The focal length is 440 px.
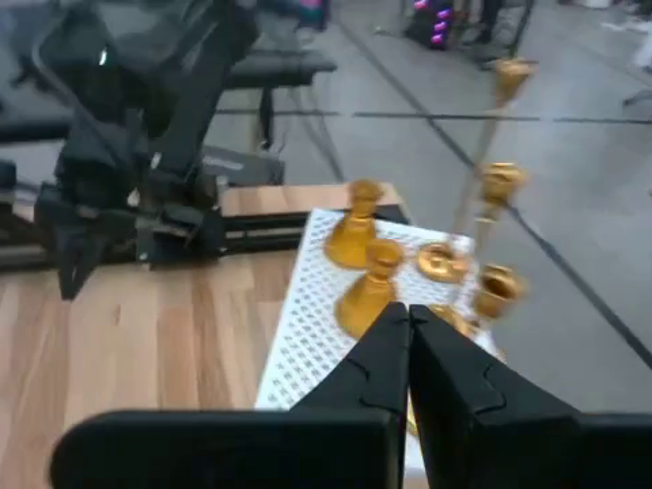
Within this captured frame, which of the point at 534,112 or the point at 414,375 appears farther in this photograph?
the point at 534,112

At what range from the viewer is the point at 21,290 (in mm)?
594

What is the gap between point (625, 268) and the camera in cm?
225.9

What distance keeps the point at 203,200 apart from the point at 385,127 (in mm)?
2668

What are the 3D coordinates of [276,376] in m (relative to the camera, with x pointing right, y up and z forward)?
(-0.042, -0.115, 0.385)

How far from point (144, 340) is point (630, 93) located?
561.6cm

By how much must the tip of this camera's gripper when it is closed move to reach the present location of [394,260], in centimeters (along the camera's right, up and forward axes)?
(4.1, 0.5, 28.0)

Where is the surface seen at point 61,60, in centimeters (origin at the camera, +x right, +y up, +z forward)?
(-20.0, 14.0, 35.3)

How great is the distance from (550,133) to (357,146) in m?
1.764

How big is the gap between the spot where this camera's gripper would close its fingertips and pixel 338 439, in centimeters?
7.6

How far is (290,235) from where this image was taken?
0.725m

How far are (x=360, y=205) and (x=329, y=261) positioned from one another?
7.7 cm

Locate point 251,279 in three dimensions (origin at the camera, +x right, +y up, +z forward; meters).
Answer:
(-0.107, -0.051, 0.658)

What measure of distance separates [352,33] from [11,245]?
4.758 m

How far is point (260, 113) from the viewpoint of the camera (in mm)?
1455

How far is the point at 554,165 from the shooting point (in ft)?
10.070

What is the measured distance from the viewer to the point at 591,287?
2107 millimetres

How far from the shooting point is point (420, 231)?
57.0 cm

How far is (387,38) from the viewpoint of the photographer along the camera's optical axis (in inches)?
188.27

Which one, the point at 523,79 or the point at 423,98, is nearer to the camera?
the point at 523,79

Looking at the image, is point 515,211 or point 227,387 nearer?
point 227,387

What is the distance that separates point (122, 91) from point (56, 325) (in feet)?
1.042

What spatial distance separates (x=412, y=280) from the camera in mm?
500

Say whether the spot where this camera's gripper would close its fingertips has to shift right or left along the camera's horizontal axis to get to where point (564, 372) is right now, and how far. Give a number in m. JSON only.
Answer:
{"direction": "right", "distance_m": 0.944}

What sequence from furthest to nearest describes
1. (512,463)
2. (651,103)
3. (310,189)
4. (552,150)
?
(651,103) → (552,150) → (310,189) → (512,463)

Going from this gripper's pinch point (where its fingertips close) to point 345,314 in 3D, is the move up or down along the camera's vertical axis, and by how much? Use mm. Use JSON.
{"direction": "down", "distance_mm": 49}

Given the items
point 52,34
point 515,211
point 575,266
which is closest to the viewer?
point 52,34
